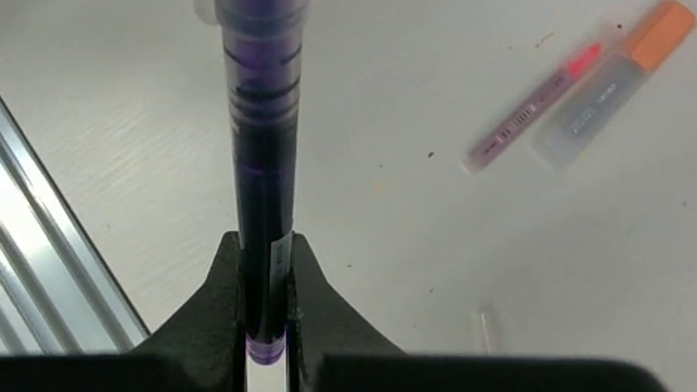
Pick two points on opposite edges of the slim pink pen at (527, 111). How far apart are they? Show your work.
True span ≈ 10.7 cm
Endpoints: (467, 168), (600, 44)
Apparent span = √((600 − 467)² + (168 − 44)²) = 182 px
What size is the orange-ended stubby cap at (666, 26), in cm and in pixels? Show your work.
True span ≈ 4.3 cm
Endpoints: (633, 60), (686, 7)
Apparent span = √((686 − 633)² + (60 − 7)²) = 75 px
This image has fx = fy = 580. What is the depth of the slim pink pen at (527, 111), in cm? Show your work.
Depth = focal length × true span ÷ apparent span = 580 × 10.7 ÷ 182 = 34.1 cm
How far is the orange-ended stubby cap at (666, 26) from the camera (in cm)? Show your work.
Depth = focal length × true span ÷ apparent span = 580 × 4.3 ÷ 75 = 33.3 cm
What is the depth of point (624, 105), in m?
0.343
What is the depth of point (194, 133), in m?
0.363
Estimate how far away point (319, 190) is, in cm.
35.8
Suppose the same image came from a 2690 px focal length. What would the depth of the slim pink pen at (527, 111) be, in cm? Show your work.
Depth = focal length × true span ÷ apparent span = 2690 × 10.7 ÷ 182 = 158.1 cm
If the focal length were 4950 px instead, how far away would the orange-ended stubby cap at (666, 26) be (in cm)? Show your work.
Depth = focal length × true span ÷ apparent span = 4950 × 4.3 ÷ 75 = 283.8 cm
